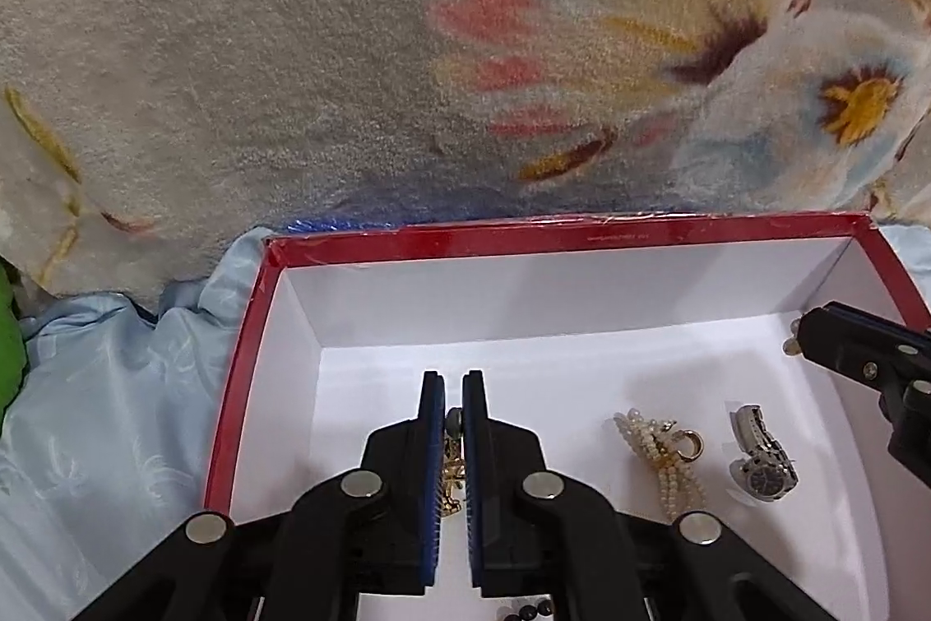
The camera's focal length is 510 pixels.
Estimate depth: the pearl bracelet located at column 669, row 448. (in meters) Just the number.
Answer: 0.217
